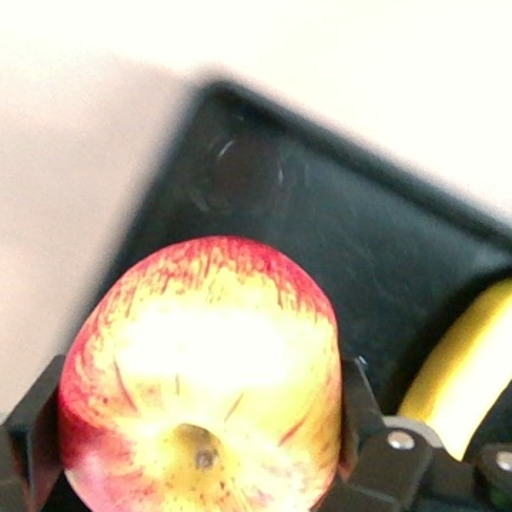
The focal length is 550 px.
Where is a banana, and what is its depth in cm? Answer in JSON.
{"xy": [487, 345], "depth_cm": 29.9}
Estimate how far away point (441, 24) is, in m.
0.303
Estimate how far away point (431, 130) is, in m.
0.314
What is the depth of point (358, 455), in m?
0.111
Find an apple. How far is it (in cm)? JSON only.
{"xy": [198, 390], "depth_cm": 11.6}
